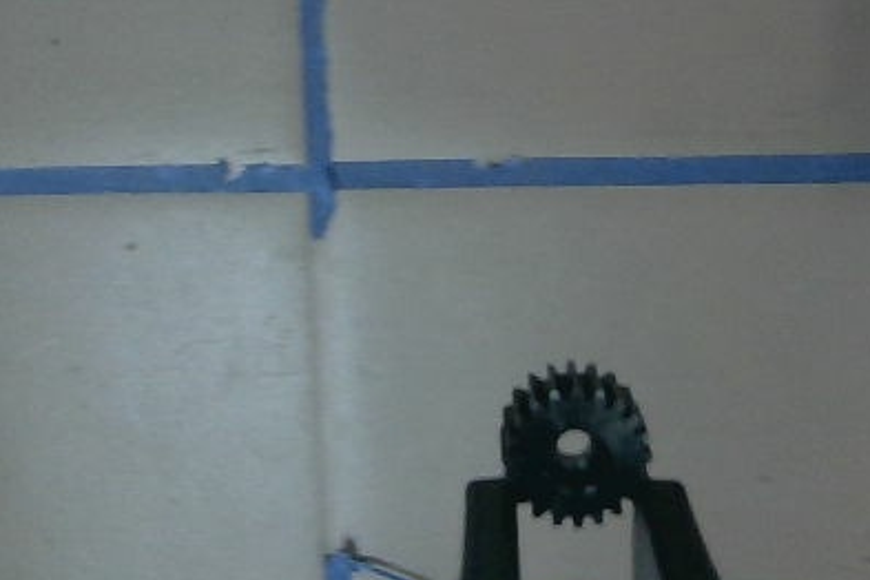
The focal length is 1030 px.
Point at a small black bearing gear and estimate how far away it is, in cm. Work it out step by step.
Location: (574, 430)
Endpoints: (561, 373), (587, 516)
Size in the image = sqrt((587 - 561)^2 + (516 - 373)^2) = 145 px
True size: about 2.1 cm
Depth = focal length * true size / size in the image = 1030 * 2.1 / 145 = 14.9 cm
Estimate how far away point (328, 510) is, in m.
0.378
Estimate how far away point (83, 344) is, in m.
0.377
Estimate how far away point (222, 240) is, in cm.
36.9
